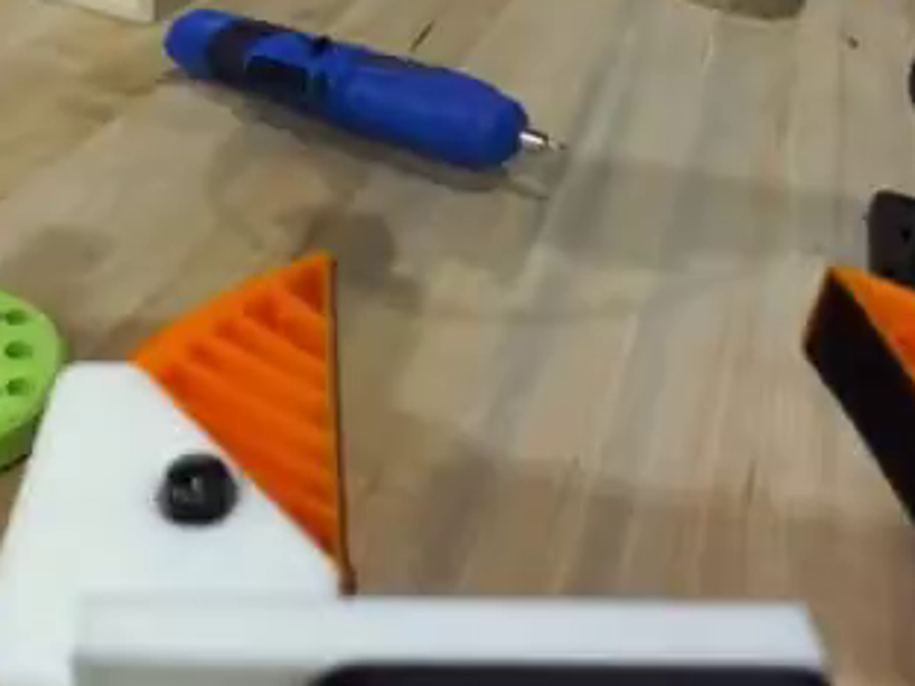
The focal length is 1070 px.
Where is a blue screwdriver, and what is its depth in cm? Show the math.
Position in the image: (417, 107)
Opposite edges: (167, 35), (553, 146)
Size in the image = √((553 − 167)² + (146 − 35)²) = 402 px
Real size ≈ 22.0 cm
Distance from the camera = focal length × real size ÷ size in the image = 1070 × 22.0 ÷ 402 = 58.6 cm
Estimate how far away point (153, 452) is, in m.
0.143
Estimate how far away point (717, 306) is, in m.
0.481
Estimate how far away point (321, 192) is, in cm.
52.5
